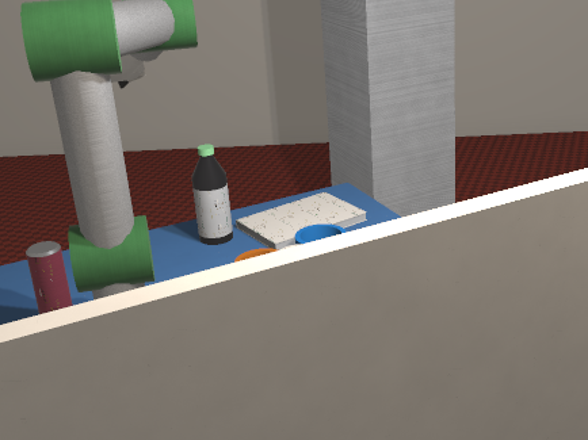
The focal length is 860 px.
Q: The can at (49, 276) is how far from the camera? Use a full sentence.
A: Seen from the camera, the can at (49, 276) lies at a depth of 1.40 m.
Q: The bottle at (212, 199) is how far from the camera? Use a full sentence.
A: Seen from the camera, the bottle at (212, 199) lies at a depth of 1.65 m.
Q: The surface at (268, 230) is how far from the camera? Use a full sentence.
A: Seen from the camera, the surface at (268, 230) lies at a depth of 1.68 m.
